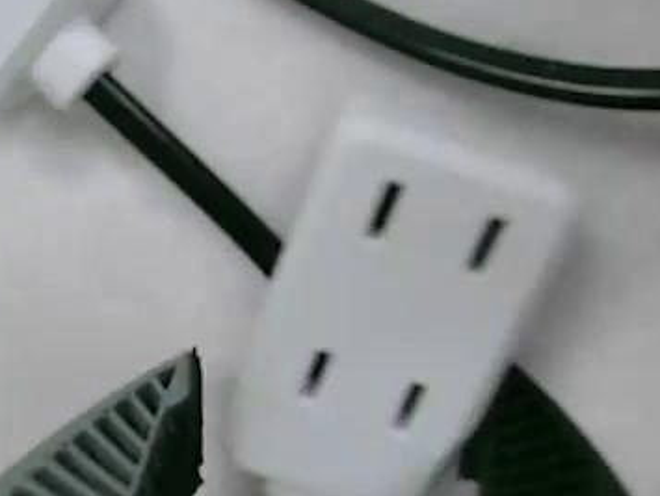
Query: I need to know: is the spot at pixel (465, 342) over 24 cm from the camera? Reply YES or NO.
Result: NO.
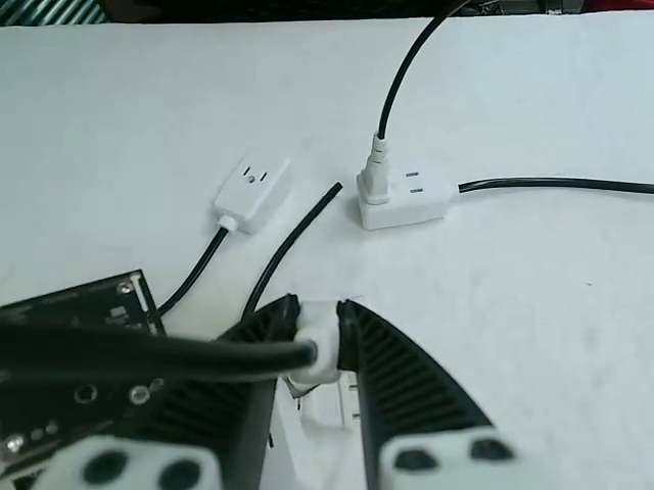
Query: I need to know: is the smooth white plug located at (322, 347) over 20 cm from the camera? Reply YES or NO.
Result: NO.
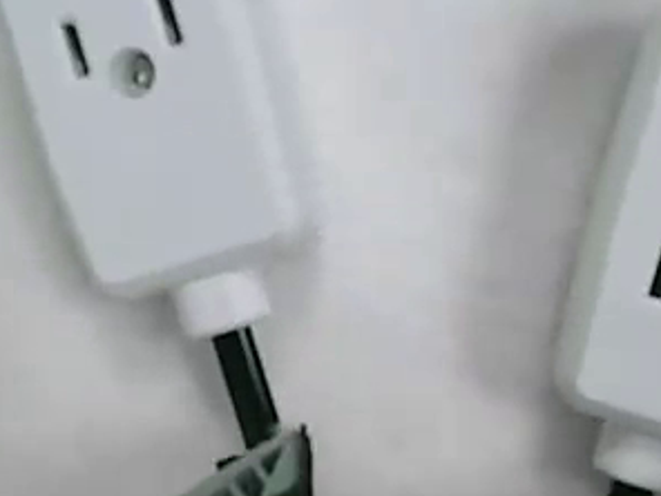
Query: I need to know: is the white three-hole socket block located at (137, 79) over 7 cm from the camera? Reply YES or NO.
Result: YES.
